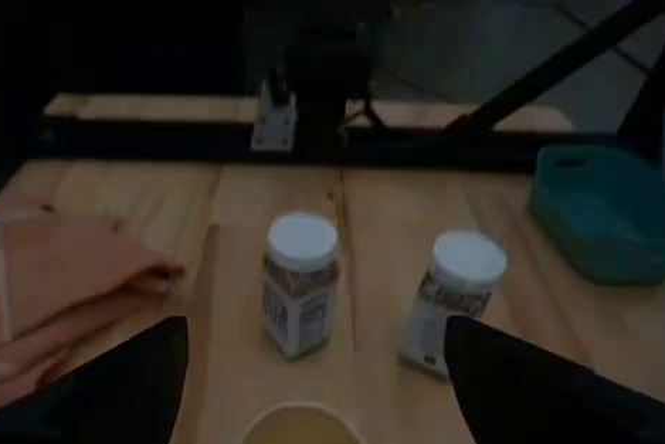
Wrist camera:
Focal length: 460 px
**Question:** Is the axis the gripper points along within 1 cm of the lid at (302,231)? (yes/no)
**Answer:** no

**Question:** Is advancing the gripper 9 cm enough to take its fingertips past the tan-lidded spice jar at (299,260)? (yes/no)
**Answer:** no

